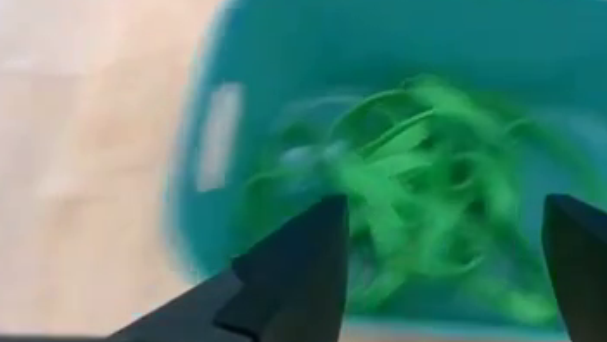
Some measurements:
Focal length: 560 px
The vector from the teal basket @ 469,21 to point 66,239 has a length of 6.0 inches.
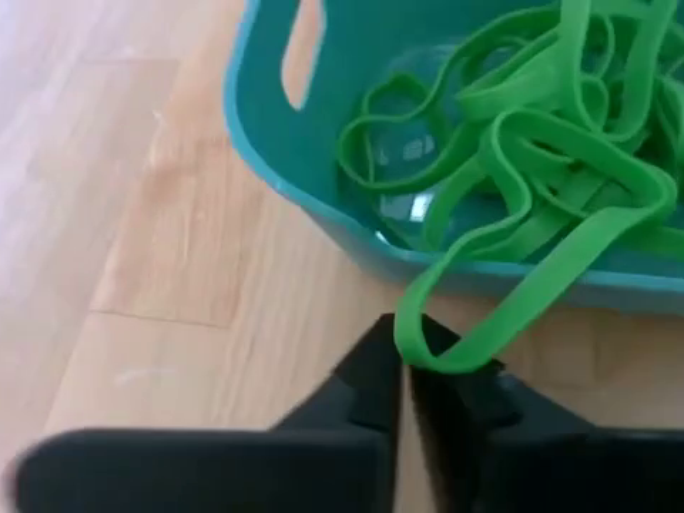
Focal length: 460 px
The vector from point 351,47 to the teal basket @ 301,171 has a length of 1.9 inches.
